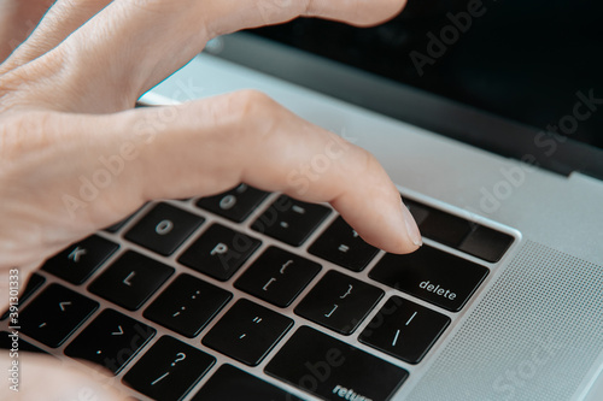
The object referred to as the black keyboard key located at <432, 276> is roughly 3 cm long.
From where the picture was taken, the black keyboard key located at <432, 276> is about 27 cm away.
